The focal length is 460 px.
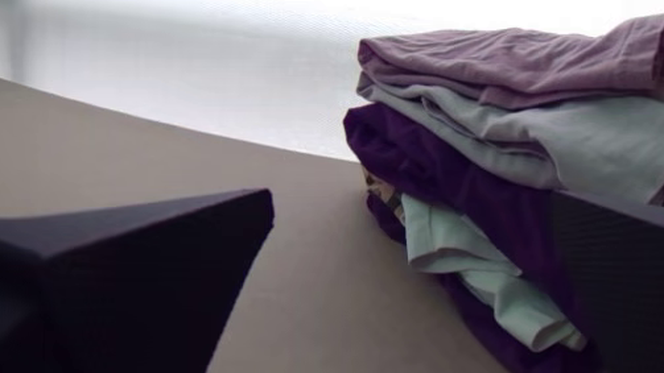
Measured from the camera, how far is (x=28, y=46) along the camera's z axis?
731 mm

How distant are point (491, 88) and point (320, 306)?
0.196m

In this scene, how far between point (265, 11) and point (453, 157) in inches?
17.05

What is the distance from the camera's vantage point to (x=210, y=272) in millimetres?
86

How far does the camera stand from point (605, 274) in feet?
0.251

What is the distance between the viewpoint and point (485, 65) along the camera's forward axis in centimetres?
30.6

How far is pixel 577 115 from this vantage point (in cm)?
23.0

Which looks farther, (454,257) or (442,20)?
(442,20)

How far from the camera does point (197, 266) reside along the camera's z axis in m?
0.081

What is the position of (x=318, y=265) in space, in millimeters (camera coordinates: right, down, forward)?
(-12, 64, 364)

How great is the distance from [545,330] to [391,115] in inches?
8.57

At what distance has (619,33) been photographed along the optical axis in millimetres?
230

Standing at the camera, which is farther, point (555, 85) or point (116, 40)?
point (116, 40)

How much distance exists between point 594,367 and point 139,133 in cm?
56.5

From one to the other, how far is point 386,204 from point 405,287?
0.102m

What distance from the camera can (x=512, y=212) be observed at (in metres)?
0.269

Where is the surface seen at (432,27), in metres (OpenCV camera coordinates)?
(0.138, -0.222, 0.593)

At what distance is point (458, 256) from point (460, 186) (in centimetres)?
5.4

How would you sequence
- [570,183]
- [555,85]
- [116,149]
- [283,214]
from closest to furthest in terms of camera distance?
[570,183] → [555,85] → [283,214] → [116,149]

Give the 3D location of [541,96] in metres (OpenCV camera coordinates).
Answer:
(0.133, -0.054, 0.263)

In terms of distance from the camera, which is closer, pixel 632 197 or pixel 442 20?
pixel 632 197

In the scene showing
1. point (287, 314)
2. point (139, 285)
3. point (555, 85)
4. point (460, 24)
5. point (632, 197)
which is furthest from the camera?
point (460, 24)

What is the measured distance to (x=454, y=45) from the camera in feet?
1.186
